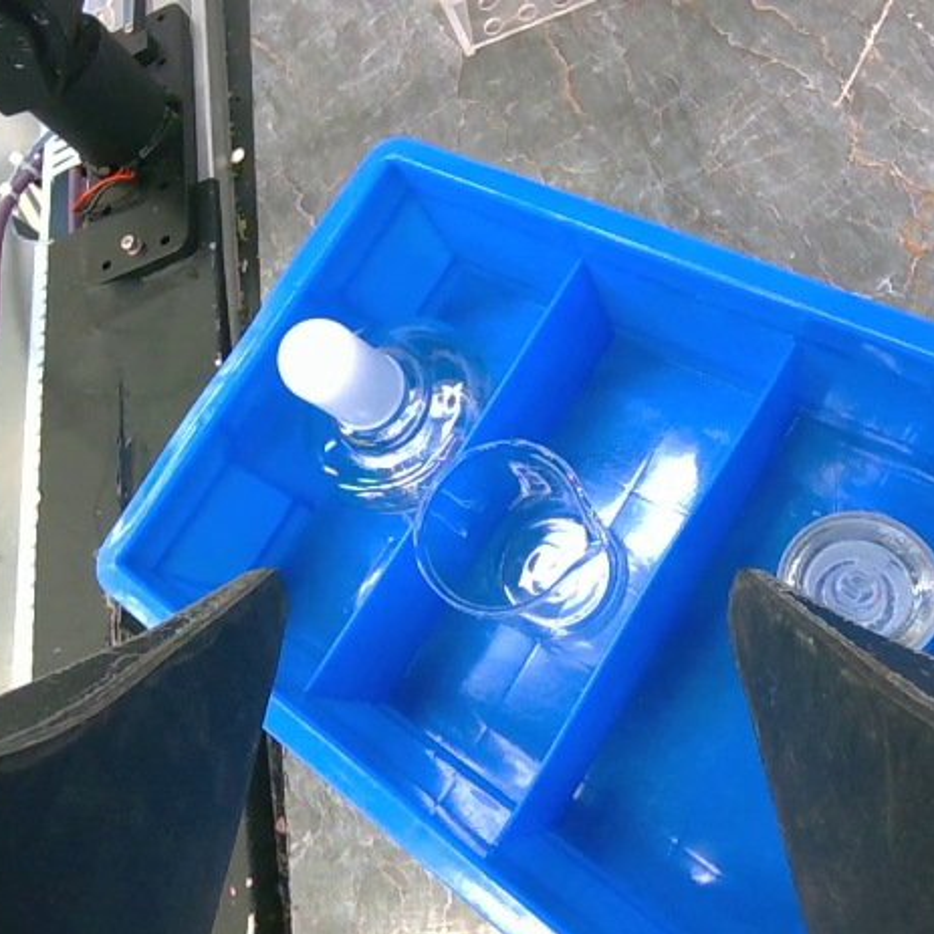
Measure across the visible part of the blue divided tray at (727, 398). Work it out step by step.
Actual size ~ 19.6 cm
Edge pixels: (420, 859), (825, 286)
Size in pixels = sqrt((825 - 420)**2 + (859 - 286)**2) = 702 px
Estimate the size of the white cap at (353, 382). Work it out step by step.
Actual size ~ 4.6 cm
Edge pixels: (285, 337), (396, 411)
Size in pixels = sqrt((396 - 285)**2 + (411 - 337)**2) = 133 px
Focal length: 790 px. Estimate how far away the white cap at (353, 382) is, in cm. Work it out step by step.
Depth = focal length * actual size / size in pixels = 790 * 4.6 / 133 = 27.3 cm
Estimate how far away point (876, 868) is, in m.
0.091
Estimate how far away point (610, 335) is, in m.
0.324
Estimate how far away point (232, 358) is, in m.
0.292
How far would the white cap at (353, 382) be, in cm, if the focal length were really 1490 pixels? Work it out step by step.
Depth = focal length * actual size / size in pixels = 1490 * 4.6 / 133 = 51.5 cm
